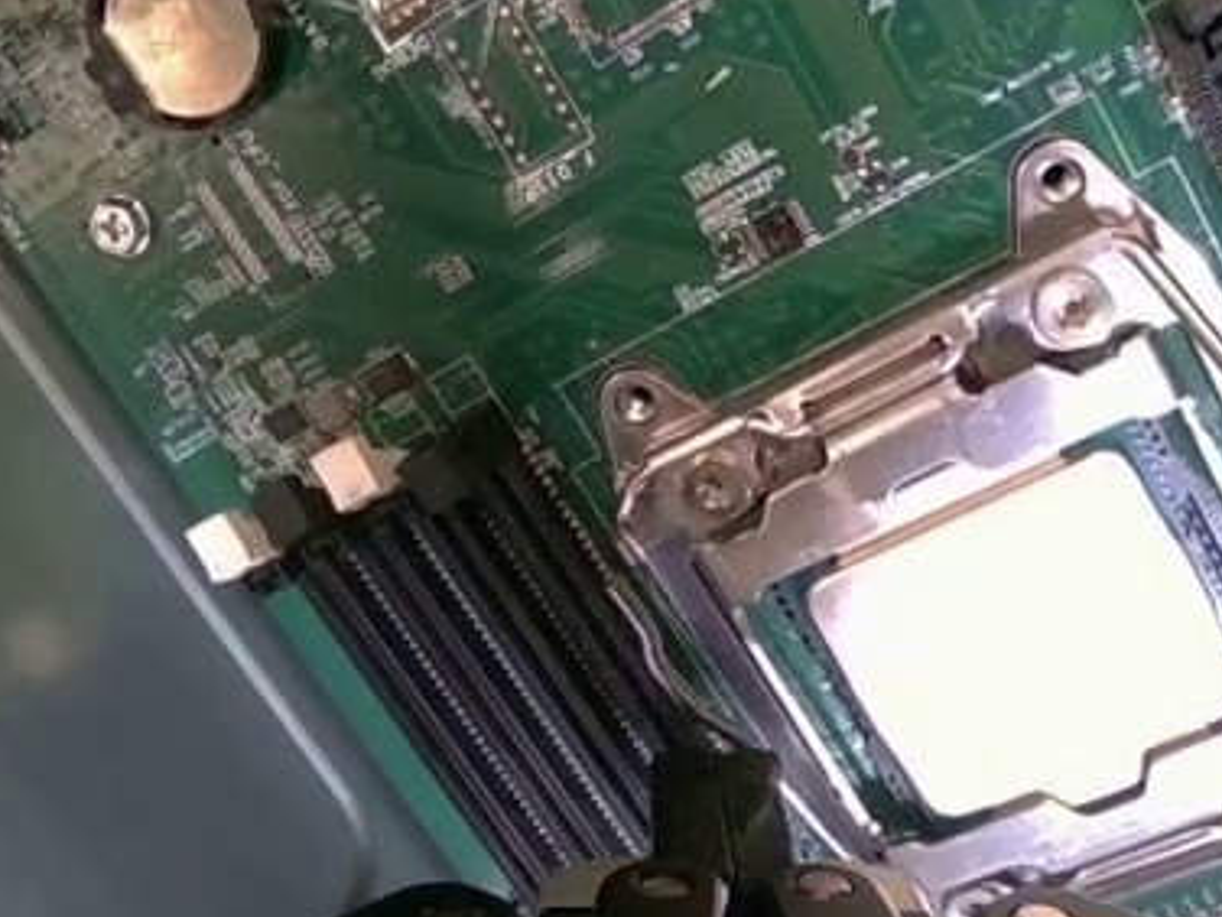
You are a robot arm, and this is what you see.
Input: Hey, how wide's the cpu at x=1041, y=629? In centimeters, please.
Output: I'd put it at 4.2 centimeters.
Input: how far the cpu at x=1041, y=629 from the coin battery at x=186, y=37
In centimeters, please.
Output: approx 12.3 centimeters
